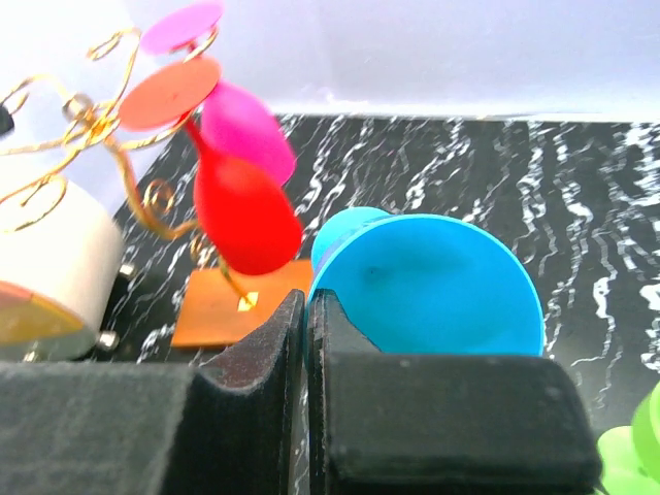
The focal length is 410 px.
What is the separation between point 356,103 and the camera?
0.761m

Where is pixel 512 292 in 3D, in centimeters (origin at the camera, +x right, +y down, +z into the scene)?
(6.5, 1.5, 14.5)

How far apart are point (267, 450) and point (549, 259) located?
519 mm

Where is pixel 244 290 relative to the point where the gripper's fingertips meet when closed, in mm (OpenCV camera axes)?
(-112, 38, 419)

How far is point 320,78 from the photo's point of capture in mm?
752

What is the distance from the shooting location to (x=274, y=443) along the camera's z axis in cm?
6.9

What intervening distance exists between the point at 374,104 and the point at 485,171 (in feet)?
0.841

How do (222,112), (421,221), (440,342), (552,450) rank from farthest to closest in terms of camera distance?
(222,112) → (440,342) → (421,221) → (552,450)

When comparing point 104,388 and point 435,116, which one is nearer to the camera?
point 104,388

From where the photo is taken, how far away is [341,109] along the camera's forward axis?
77.3 centimetres

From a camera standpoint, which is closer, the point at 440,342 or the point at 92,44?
the point at 440,342

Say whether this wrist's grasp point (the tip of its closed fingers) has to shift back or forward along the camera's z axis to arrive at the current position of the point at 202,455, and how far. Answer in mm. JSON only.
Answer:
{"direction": "back", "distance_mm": 110}

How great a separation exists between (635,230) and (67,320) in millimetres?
704

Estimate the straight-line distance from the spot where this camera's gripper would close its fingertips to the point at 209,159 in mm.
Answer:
196

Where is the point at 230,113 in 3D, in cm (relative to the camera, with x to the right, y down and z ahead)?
(-9.3, -12.7, 37.4)

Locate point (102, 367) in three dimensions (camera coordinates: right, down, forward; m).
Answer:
(-0.019, 0.010, 0.033)

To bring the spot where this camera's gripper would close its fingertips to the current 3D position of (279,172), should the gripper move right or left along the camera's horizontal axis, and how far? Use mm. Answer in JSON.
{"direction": "left", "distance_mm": 45}

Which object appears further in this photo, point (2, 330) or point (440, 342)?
point (2, 330)

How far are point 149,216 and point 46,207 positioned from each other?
8.53 inches

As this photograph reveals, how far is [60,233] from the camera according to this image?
0.501 meters

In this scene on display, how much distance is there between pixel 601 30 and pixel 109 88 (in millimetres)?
816

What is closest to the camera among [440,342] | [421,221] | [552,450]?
[552,450]

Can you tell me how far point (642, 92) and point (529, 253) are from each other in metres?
0.311

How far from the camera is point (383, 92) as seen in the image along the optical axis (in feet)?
2.390

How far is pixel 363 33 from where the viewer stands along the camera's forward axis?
25.79 inches

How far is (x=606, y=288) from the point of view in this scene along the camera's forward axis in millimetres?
460

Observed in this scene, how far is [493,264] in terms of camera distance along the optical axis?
14.9 cm
